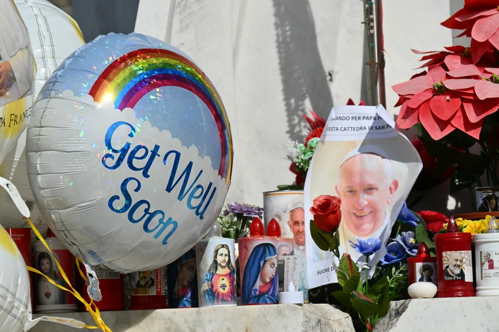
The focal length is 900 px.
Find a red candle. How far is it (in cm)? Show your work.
Location: (454, 262)
Endpoints: (451, 217), (456, 296)
Size in the image = sqrt((456 - 451)^2 + (296 - 217)^2) = 79 px
Real size: about 12.1 cm
Distance from the camera = focal length * real size / size in the image = 900 * 12.1 / 79 = 137.8 cm
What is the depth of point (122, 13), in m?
2.030
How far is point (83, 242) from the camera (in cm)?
122.7
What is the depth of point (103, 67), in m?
1.234
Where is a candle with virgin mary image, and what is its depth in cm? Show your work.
Location: (258, 267)
Endpoints: (256, 217), (260, 303)
Size in the image = sqrt((260 - 256)^2 + (303 - 217)^2) = 86 px
Real size: about 13.2 cm
Distance from the camera = focal length * real size / size in the image = 900 * 13.2 / 86 = 138.1 cm
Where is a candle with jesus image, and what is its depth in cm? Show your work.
Location: (216, 269)
Endpoints: (214, 222), (218, 306)
Size in the image = sqrt((218 - 214)^2 + (306 - 222)^2) = 84 px
Real size: about 12.8 cm
Distance from the camera = focal length * real size / size in the image = 900 * 12.8 / 84 = 137.1 cm
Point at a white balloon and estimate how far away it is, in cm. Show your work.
Location: (129, 152)
Endpoints: (125, 35), (134, 270)
Size in the image = sqrt((134 - 125)^2 + (270 - 35)^2) = 235 px
Real size: about 32.0 cm
Distance from the camera = focal length * real size / size in the image = 900 * 32.0 / 235 = 122.6 cm
